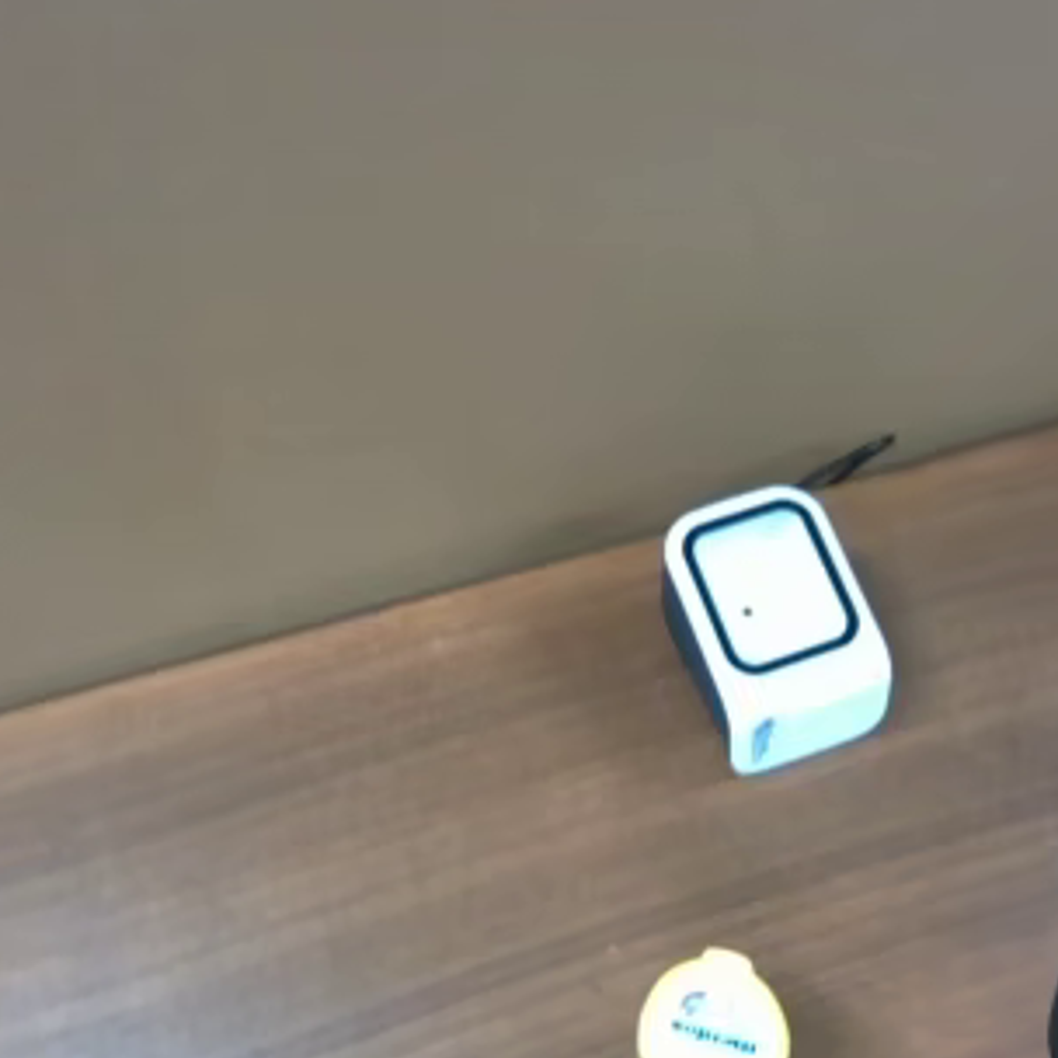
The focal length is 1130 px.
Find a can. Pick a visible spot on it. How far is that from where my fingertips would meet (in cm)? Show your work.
Where the fingertips would meet: pixel (480, 982), depth ≈ 9.5 cm
Can: pixel (711, 1021), depth ≈ 43.4 cm
Forward = object depth - fingertip depth = 43.4 - 9.5 = 33.9 cm
Right of the fingertips ≈ 8.6 cm
Down from the fingertips ≈ 13.5 cm
Total distance = √(forward² + right² + down²) = √(33.9² + 8.6² + 13.5²) = 37.5 cm
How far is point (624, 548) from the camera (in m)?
0.697
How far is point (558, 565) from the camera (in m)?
0.696
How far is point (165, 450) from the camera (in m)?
0.567
